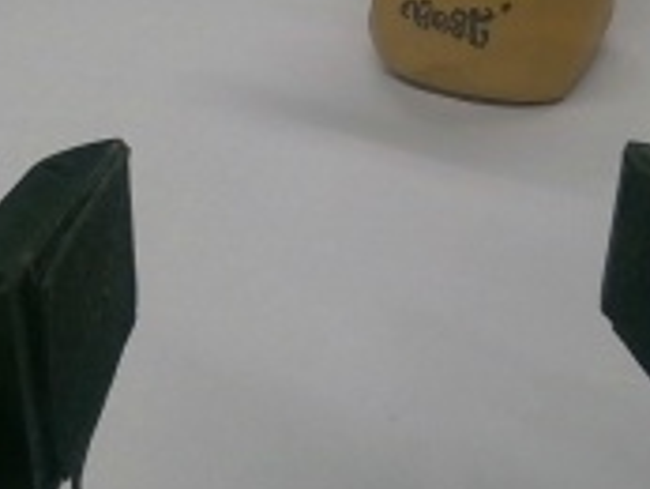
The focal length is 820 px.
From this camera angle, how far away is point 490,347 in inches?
8.21

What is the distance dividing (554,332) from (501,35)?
98 millimetres

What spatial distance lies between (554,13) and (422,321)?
10.6 centimetres

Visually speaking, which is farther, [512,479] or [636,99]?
[636,99]

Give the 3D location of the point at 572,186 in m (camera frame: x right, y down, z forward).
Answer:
(0.074, -0.018, 0.245)

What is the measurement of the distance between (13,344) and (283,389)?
13.9 centimetres

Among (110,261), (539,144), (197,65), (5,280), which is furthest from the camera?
(197,65)

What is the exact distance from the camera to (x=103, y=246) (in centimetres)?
9.2

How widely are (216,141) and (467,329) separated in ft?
0.396

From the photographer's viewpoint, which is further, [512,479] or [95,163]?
[512,479]

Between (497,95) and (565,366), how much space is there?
4.14 inches

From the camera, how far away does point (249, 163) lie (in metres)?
0.275

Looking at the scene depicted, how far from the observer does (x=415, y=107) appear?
28.5 centimetres

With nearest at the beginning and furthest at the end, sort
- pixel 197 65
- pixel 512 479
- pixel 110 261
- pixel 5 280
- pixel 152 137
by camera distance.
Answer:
pixel 5 280
pixel 110 261
pixel 512 479
pixel 152 137
pixel 197 65

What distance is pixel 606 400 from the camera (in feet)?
0.633

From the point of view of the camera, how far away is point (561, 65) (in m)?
0.262

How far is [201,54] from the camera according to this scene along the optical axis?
332 millimetres

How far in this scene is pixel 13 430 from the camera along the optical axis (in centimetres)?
7.6

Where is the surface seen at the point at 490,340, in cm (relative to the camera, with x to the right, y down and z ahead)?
(4.2, 2.4, 21.0)

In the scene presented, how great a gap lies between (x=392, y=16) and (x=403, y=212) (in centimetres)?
7.2

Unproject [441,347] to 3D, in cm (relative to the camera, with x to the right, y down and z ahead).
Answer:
(2.9, 2.6, 21.1)

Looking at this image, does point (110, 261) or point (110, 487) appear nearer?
point (110, 261)

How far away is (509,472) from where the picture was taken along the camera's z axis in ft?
0.605
